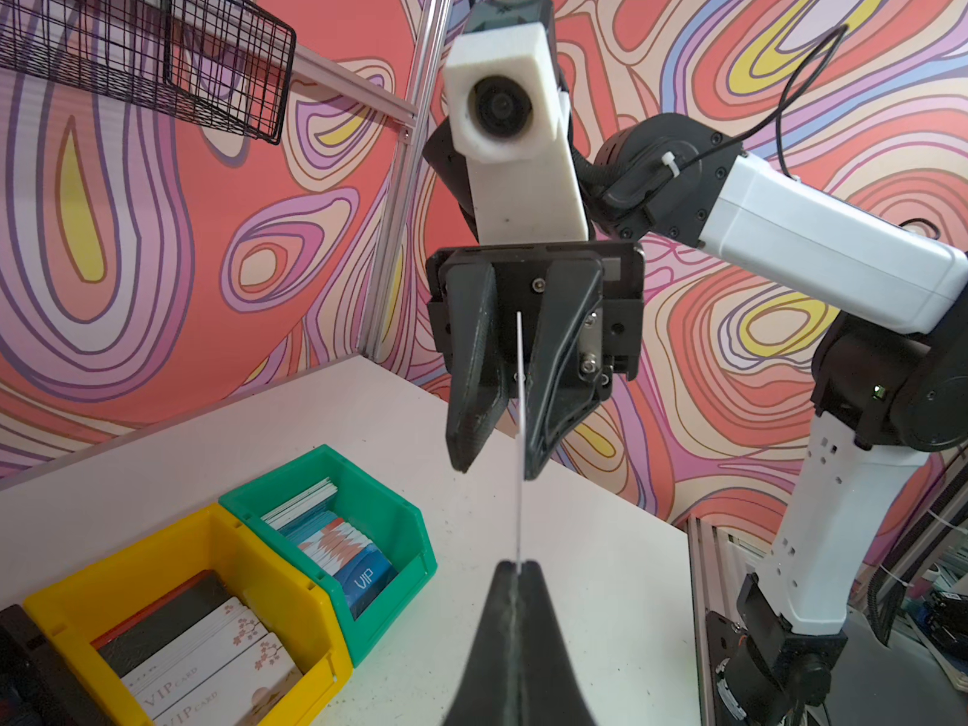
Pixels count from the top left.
1. Move the end effector until it points at the yellow bin near [114, 588] — how far in each direction, sideways and vertical? Use a full sentence.
In the wrist camera view, aligning the jaws with the yellow bin near [114, 588] takes a move of 30.4 cm left and 19.7 cm down.
2. From the fingertips, how far forward (along the gripper axis) is the green bin near [368, 505]? Use a full sentence.
Counting only the direction the gripper points, the green bin near [368, 505] is ahead of the jaw tips by 27.5 cm.
3. how much do we shift the wrist sideways to center the fingers on the green bin near [368, 505]
Use a full sentence.
The TCP must translate sideways to align with the green bin near [368, 505], by 16.4 cm left.
